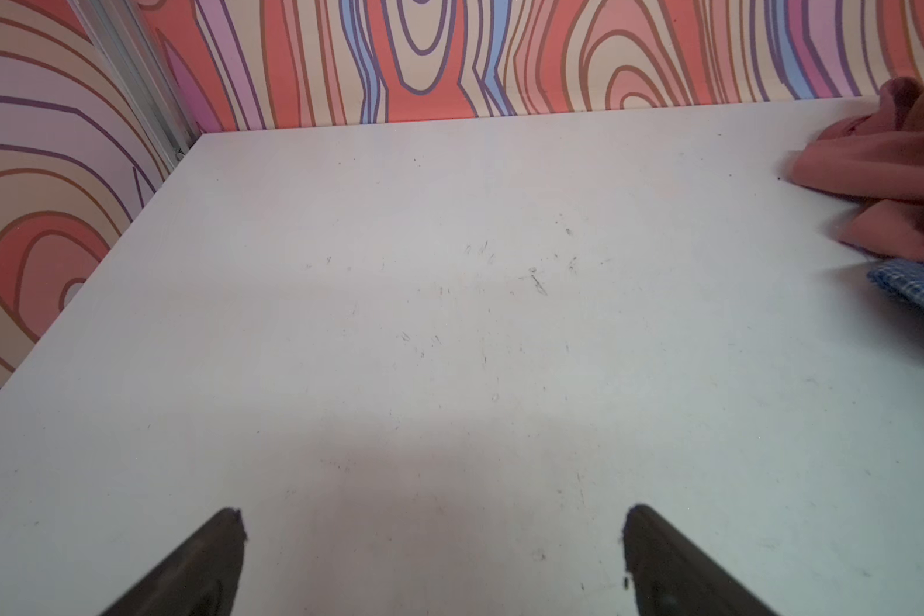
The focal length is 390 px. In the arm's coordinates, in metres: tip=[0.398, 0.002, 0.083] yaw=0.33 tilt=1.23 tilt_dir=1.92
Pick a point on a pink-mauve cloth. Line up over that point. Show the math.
Pink-mauve cloth: at (890, 157)
Going straight down, the gripper lands at: (439, 598)
Offset right in the picture ≈ 0.286 m
Offset up in the picture ≈ 0.200 m
Picture right, in the arm's axes = (cos(yaw), sin(yaw)) = (cos(0.33), sin(0.33)) = (0.946, 0.324)
Picture up, in the arm's axes = (-sin(yaw), cos(yaw)) = (-0.324, 0.946)
Move = offset right × picture right + offset up × picture up = 0.286 × (0.946, 0.324) + 0.200 × (-0.324, 0.946) = (0.206, 0.282) m
Target = tip + move = (0.398, 0.002) + (0.206, 0.282) = (0.604, 0.284) m
Length of the move = √(0.206² + 0.282²) = 0.349 m
Lined up to begin with (within 0.02 m)? 0.349 ≥ 0.02, so no
